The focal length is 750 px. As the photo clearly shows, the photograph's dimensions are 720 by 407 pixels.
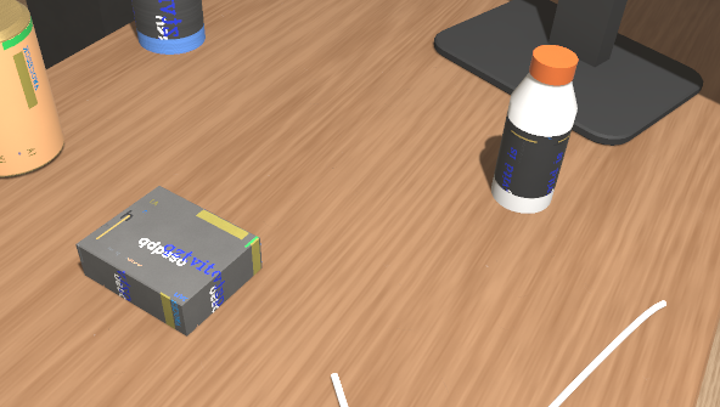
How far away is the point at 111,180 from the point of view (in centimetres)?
56.2

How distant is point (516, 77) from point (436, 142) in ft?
0.398

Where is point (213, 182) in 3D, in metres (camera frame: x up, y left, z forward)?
(0.015, 0.109, 0.565)

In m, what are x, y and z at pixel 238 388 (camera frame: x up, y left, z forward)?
(-0.106, 0.069, 0.429)

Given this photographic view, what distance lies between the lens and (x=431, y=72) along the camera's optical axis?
699 mm

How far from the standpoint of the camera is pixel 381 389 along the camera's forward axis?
43.2 centimetres

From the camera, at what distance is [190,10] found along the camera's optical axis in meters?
0.682

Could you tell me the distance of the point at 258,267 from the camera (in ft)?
1.627

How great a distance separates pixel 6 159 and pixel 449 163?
0.324 metres

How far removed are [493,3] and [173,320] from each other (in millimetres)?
525

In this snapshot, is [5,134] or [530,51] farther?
[530,51]

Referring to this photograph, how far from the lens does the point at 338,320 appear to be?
0.470m

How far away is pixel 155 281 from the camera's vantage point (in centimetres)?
45.0

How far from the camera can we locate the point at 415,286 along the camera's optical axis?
0.495m

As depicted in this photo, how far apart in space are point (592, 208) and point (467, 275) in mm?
128
